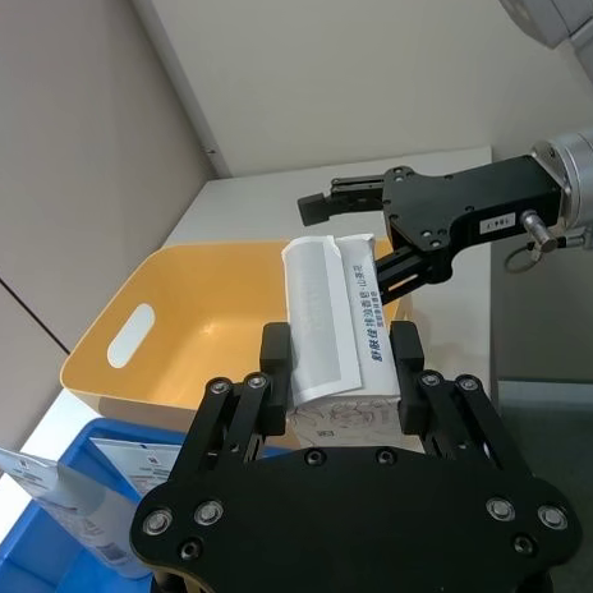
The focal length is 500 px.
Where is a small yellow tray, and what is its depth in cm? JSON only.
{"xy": [211, 295], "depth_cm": 55.9}
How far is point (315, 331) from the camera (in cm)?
16.3
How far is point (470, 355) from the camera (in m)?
0.488
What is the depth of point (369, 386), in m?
0.151
